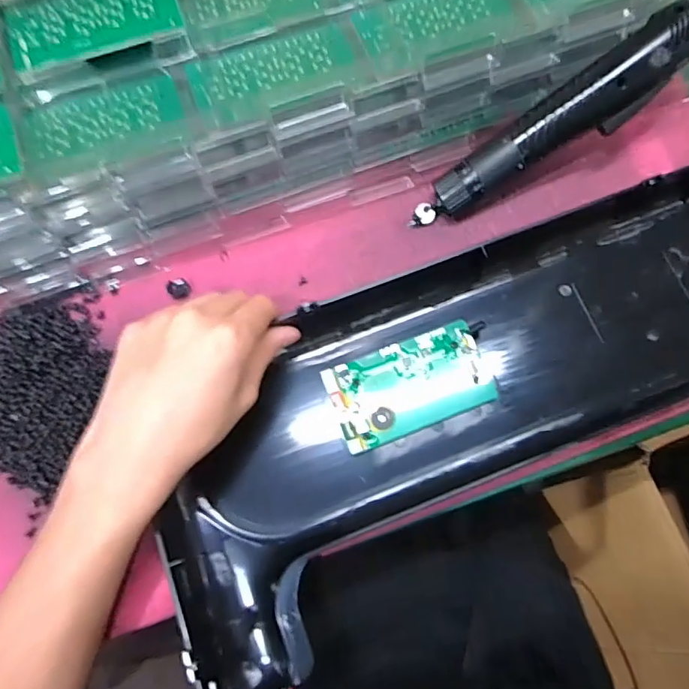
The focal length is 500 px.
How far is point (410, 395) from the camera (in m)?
0.338
